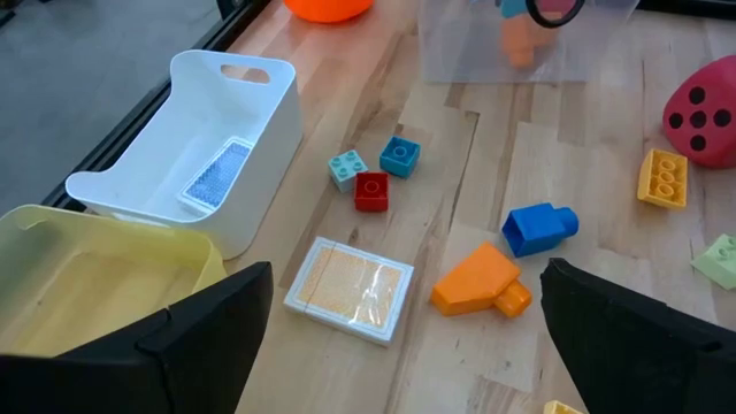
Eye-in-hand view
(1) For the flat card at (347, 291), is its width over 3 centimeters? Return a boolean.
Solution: True
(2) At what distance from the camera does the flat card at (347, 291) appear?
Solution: Around 30.3 centimeters
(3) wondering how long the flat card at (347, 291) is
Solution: Around 9.5 centimeters
